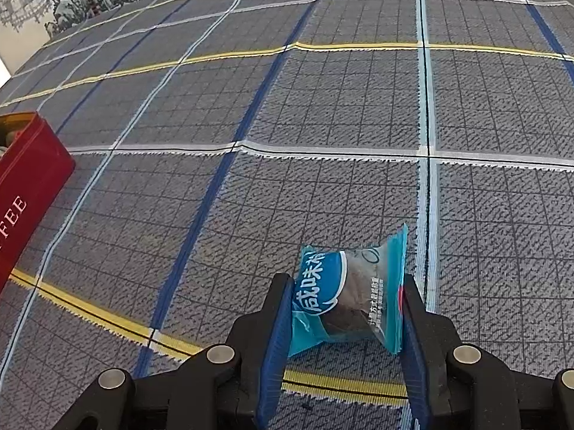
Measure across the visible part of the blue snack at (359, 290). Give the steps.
Actual size ≈ 3.2 cm
Edges: (295, 287), (401, 293)
Size in pixels = √((401 - 295)² + (293 - 287)²) = 106 px
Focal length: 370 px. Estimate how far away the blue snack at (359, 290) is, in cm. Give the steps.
Depth = focal length · actual size / size in pixels = 370 · 3.2 / 106 = 11.2 cm
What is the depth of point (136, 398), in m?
0.064
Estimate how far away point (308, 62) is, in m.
0.247
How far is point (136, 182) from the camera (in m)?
0.192
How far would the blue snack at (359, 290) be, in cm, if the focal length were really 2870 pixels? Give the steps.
Depth = focal length · actual size / size in pixels = 2870 · 3.2 / 106 = 86.6 cm
